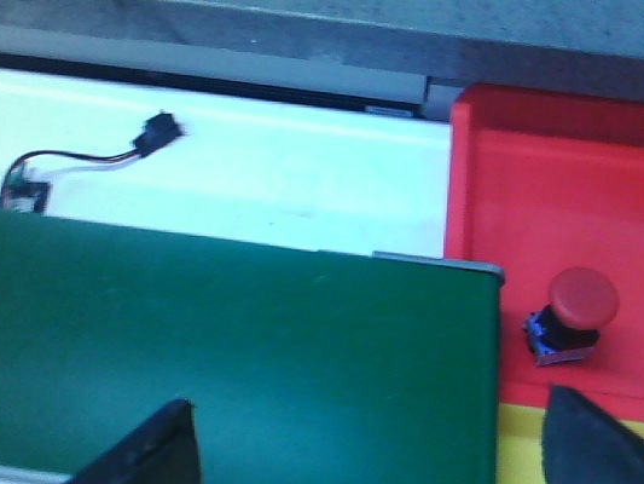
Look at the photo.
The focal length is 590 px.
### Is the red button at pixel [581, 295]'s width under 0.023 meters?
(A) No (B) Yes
(A) No

